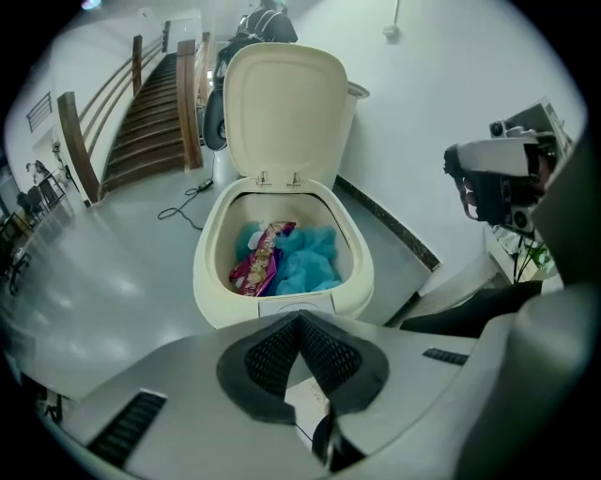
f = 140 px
Which is farther out, the point at (208, 193) or the bin? (Use "missing" if it's out of view.) Answer: the point at (208, 193)
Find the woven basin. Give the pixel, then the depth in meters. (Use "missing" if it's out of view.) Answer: missing
